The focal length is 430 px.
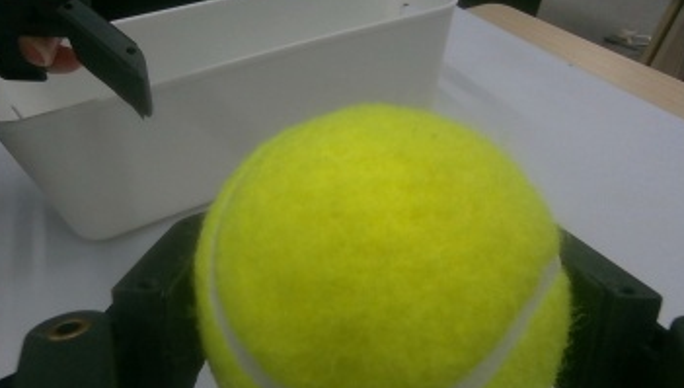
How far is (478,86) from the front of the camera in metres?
0.382

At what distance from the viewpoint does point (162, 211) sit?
0.842 feet

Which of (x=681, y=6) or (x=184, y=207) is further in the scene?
(x=681, y=6)

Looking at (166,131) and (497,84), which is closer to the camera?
(166,131)

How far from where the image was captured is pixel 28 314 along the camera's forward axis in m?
0.221

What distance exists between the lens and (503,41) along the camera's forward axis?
0.446 m

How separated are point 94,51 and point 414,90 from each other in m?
0.209

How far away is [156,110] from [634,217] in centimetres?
28.7

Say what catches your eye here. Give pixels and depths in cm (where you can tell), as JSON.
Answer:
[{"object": "white bin", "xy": [232, 100], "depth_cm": 23.2}, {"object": "tennis ball", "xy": [379, 275]}]

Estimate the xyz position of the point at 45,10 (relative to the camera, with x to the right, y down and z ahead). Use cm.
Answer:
(-10.2, -6.3, 14.2)

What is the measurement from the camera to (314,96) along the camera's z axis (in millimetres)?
259

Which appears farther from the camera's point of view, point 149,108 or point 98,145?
point 98,145

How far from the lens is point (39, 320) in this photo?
219mm

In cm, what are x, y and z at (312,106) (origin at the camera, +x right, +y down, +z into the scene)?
(-1.8, -5.4, 26.4)

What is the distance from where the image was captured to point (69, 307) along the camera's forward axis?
0.225 meters

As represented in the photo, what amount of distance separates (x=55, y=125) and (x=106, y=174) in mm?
37

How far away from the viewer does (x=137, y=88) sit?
0.473 ft

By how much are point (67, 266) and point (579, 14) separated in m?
2.485
